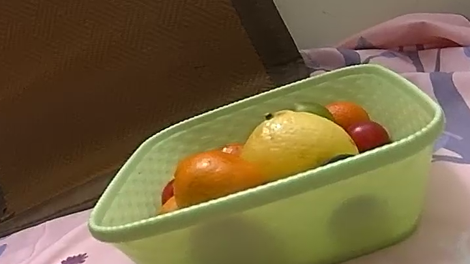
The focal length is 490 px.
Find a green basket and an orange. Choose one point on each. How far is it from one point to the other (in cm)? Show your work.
Green basket: at (315, 218), depth ~ 19.9 cm
Orange: at (203, 177), depth ~ 21.5 cm
Gap across the image ~ 5.0 cm
Depth gap = 21.5 - 19.9 = 1.6 cm
Distance = sqrt(gap across the image**2 + depth gap**2) = sqrt(5.0**2 + 1.6**2) = 5.2 cm
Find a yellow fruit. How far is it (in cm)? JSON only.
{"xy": [294, 142], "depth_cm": 22.7}
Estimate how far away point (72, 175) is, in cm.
50.9
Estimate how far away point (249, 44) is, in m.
0.467
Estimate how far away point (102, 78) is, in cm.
48.2
